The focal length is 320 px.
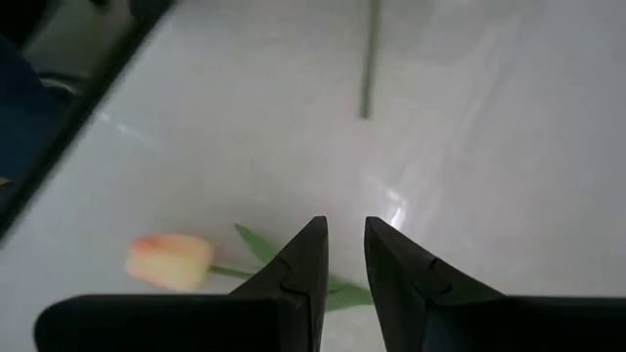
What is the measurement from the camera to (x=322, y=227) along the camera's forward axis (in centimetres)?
9.4

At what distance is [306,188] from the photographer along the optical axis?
22.0 centimetres

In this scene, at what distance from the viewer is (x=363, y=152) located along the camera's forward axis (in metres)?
0.226

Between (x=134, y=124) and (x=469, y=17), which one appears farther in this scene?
(x=469, y=17)

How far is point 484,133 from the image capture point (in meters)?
0.236

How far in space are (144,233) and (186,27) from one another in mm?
145

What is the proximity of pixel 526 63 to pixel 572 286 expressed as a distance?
172mm

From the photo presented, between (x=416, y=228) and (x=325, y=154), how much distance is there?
8.3 centimetres

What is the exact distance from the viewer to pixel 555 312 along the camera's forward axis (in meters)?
0.034

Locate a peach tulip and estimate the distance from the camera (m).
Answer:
(171, 262), 0.180 m

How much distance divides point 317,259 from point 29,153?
0.236 metres

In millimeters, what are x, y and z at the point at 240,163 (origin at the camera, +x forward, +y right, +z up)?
(217, -54, 10)

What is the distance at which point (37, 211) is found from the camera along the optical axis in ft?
0.662

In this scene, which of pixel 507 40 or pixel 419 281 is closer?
pixel 419 281

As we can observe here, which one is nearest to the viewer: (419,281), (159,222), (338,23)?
(419,281)

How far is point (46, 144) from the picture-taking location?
208 mm

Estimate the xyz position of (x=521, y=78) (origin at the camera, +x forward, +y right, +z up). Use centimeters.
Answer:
(24.4, 15.8, 7.7)

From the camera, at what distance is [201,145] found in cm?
21.6
